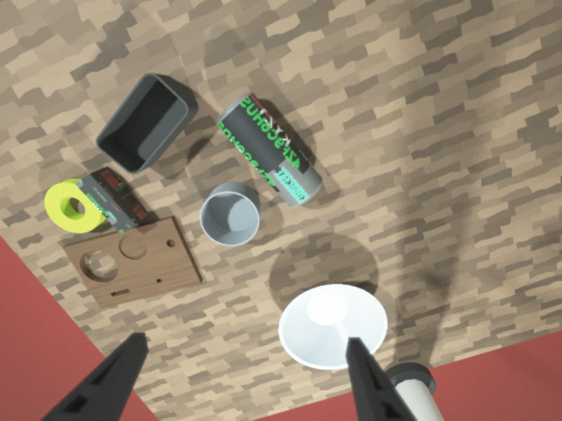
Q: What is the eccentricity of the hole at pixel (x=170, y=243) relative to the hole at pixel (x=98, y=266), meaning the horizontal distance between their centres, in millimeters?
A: 113
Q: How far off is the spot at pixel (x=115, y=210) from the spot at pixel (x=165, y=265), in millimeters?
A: 105
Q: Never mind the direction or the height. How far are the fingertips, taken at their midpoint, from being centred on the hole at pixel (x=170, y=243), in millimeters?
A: 174
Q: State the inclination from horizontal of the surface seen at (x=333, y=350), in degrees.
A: 48
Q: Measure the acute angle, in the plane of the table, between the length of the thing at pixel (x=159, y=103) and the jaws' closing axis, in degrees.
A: 47
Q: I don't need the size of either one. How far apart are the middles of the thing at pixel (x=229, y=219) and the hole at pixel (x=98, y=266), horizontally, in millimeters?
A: 213
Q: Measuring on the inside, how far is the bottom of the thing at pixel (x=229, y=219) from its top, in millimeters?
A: 40
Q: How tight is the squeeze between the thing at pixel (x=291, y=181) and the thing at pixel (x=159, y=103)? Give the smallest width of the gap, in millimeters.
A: 28
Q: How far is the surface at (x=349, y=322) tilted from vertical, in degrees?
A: 45
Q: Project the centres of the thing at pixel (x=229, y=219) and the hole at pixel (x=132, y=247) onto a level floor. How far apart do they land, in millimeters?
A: 152
